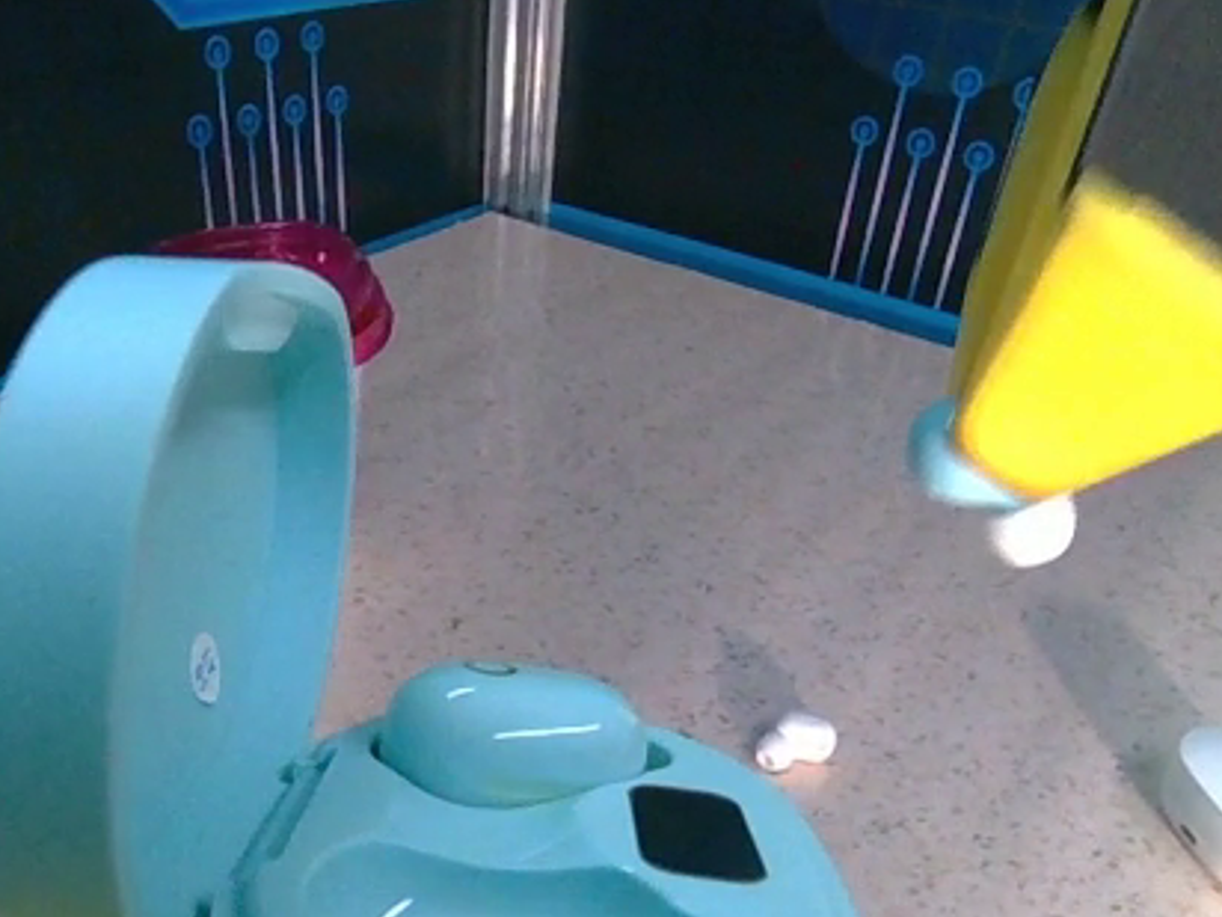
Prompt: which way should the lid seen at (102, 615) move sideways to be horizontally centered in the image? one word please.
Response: right

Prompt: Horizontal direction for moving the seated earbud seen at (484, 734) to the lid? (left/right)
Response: left

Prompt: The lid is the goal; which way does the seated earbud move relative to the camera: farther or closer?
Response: closer

